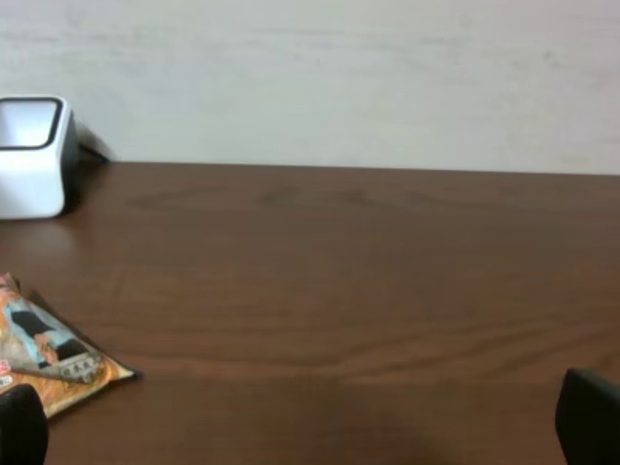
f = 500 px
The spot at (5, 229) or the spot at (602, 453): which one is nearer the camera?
Out of the spot at (5, 229) and the spot at (602, 453), closest to the camera is the spot at (602, 453).
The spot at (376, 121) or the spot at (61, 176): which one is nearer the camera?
Out of the spot at (376, 121) and the spot at (61, 176), closest to the camera is the spot at (61, 176).
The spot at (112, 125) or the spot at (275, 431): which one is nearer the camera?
Out of the spot at (112, 125) and the spot at (275, 431), closest to the camera is the spot at (275, 431).
